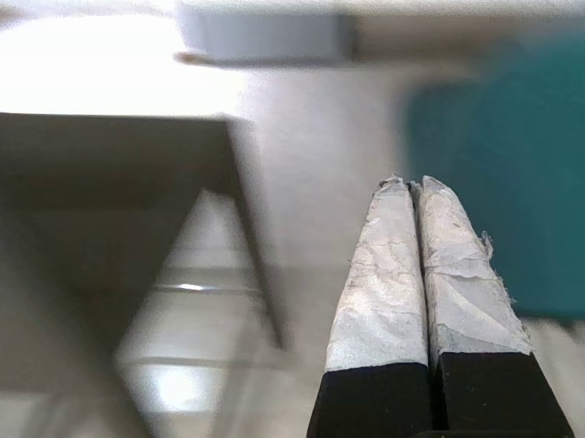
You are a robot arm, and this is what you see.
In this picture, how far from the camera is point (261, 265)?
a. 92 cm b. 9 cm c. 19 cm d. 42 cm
a.
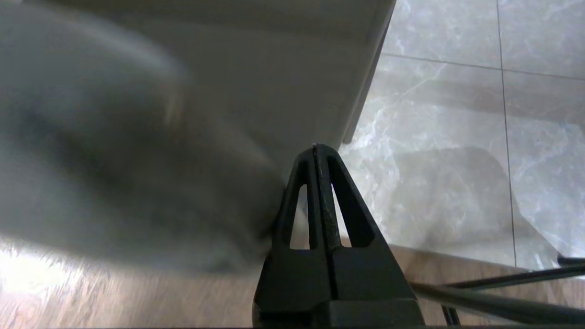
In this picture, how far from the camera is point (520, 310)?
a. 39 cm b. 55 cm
a.
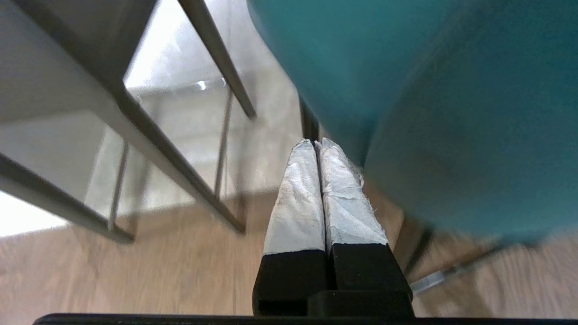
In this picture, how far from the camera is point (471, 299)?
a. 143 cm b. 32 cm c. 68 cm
c.
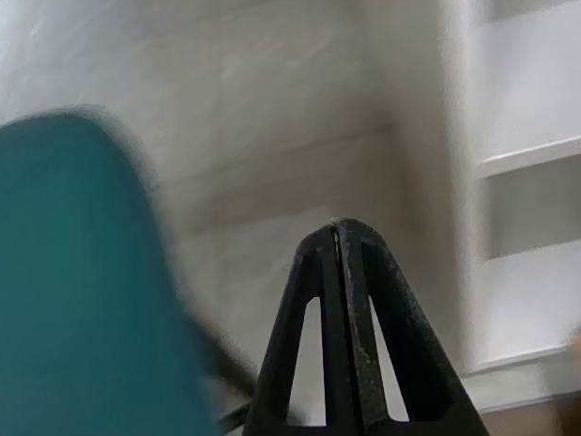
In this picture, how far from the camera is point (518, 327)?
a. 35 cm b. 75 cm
b.
